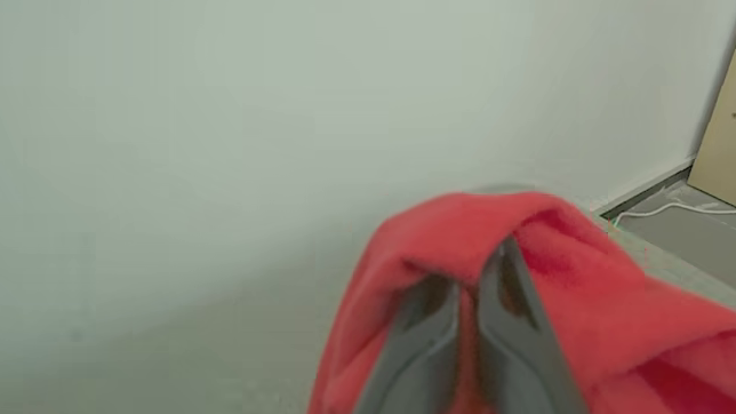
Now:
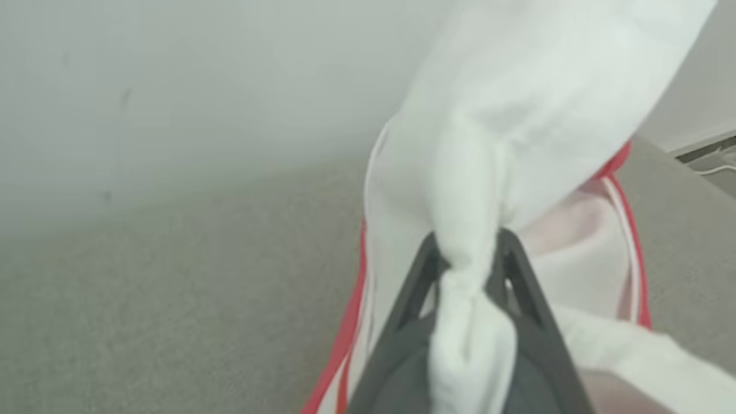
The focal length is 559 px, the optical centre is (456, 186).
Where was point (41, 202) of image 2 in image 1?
[20, 351]
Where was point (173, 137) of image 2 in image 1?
[136, 273]
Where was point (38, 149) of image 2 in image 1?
[13, 304]
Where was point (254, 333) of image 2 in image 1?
out of view
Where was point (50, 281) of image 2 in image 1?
out of view
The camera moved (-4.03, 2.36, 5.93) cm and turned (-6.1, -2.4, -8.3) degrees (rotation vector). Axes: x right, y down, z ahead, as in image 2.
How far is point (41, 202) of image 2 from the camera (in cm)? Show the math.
Match in image 1: (20, 351)
Lens distortion: too large to triangulate
Estimated depth ≈ 41.9 cm
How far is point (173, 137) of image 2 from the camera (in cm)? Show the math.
Match in image 1: (136, 273)
Lens distortion: small
With the camera's turn undone = (136, 273) rotated by (6.1, 2.4, 8.3) degrees = (164, 168)
Parallax in y = 168 - 137 = 31 px
Pixels from centre = 168 - 186 = -18 px
Depth = (focal length × move down - pixels from centre × move ahead) / parallax = (559 × 2.36 - (-18) × 5.93) / 31 = (1319.24 - (-106.74)) / 31 = 1425.98 / 31 = 46.0 cm
